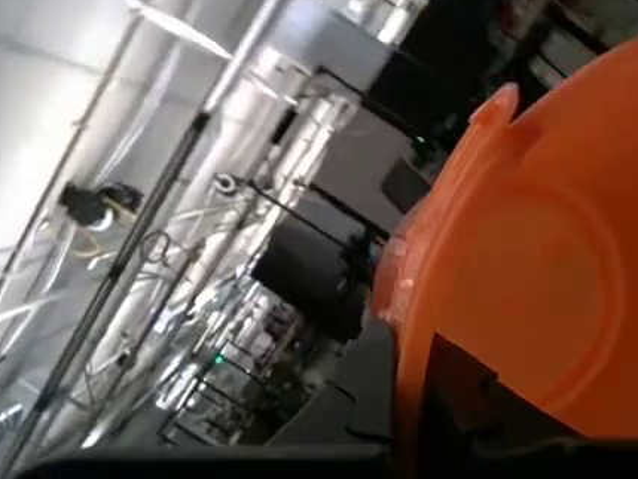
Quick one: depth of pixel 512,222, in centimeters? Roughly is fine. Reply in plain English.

In this image, the depth of pixel 512,222 is roughly 13 cm.

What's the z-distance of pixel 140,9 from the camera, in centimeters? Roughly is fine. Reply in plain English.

The depth of pixel 140,9 is 321 cm.

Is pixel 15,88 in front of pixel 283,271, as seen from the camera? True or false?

true

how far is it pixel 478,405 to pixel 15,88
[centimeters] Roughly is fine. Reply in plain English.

Going straight from pixel 478,405 to pixel 15,88 covers 350 cm.

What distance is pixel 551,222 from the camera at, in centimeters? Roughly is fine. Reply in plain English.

From the lens, pixel 551,222 is about 13 cm away.

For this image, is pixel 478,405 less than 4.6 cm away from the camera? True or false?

false

